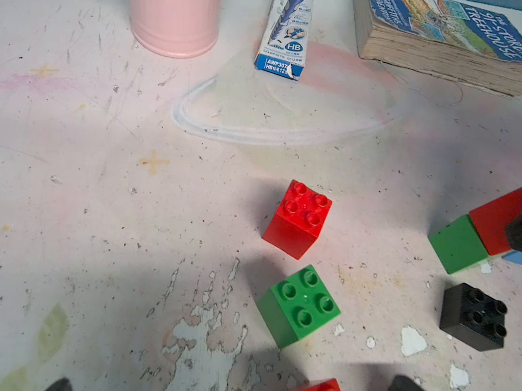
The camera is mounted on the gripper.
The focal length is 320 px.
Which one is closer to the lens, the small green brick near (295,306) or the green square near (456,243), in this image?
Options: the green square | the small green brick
the small green brick
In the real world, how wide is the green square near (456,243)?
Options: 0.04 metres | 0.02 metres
0.04 metres
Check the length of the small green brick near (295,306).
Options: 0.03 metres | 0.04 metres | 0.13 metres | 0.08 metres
0.04 metres
